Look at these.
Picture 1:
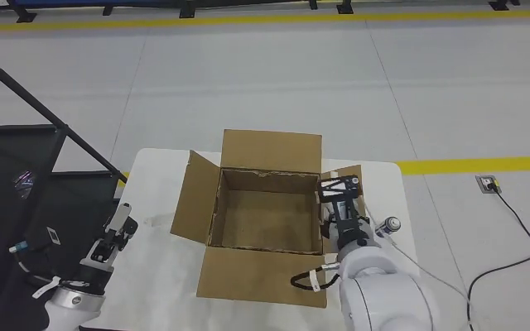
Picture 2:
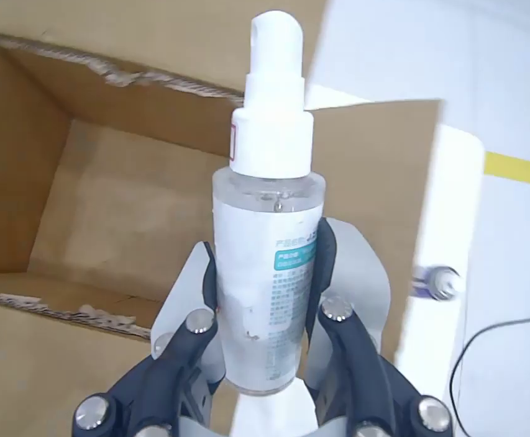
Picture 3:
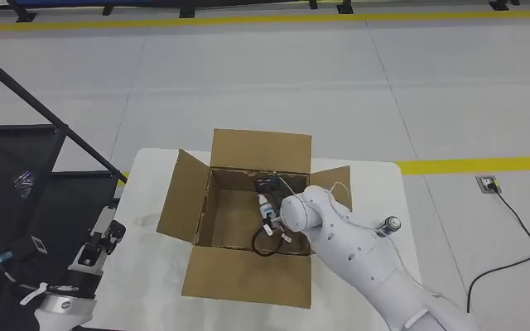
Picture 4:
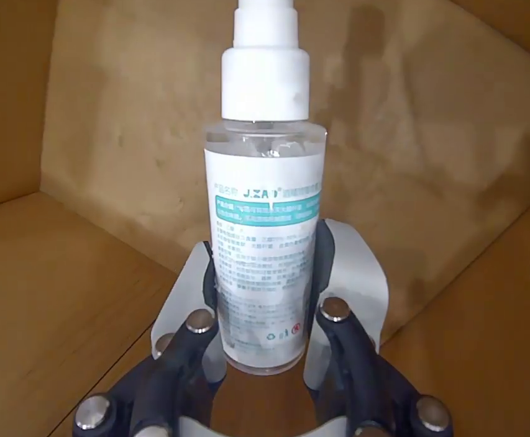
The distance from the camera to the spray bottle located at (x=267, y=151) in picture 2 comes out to 87 millimeters.
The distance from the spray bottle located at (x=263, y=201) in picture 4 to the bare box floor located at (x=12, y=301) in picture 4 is 168 millimeters.
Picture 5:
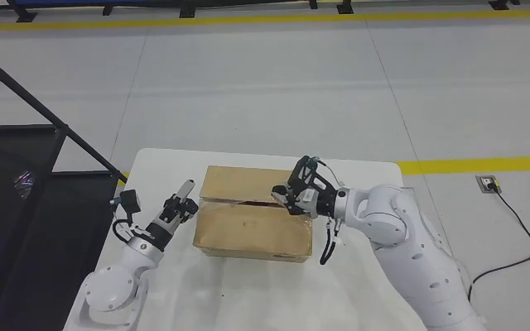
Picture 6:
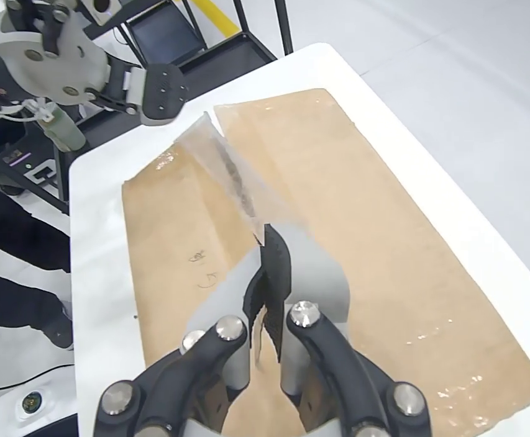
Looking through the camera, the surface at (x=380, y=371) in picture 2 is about 67 millimeters away.
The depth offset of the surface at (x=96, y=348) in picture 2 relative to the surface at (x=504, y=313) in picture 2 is -808 millimeters.
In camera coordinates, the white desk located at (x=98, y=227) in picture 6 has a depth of 518 millimeters.
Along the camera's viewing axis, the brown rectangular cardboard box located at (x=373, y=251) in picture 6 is 209 millimeters out.
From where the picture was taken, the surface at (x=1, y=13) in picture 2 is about 263 millimeters away.
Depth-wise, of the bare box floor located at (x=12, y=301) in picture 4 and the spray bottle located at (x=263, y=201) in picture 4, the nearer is the spray bottle.
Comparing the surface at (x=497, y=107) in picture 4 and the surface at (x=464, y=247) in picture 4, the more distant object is the surface at (x=464, y=247) in picture 4.
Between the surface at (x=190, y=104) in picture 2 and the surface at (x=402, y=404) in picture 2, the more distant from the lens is the surface at (x=190, y=104) in picture 2.
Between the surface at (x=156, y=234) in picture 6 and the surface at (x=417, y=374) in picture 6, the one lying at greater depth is the surface at (x=156, y=234) in picture 6.
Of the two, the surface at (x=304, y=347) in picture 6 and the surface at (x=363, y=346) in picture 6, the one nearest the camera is the surface at (x=304, y=347) in picture 6.
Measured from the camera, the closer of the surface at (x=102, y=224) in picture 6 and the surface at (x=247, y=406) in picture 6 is the surface at (x=247, y=406) in picture 6.
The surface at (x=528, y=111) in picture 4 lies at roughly 136 millimeters from the camera.
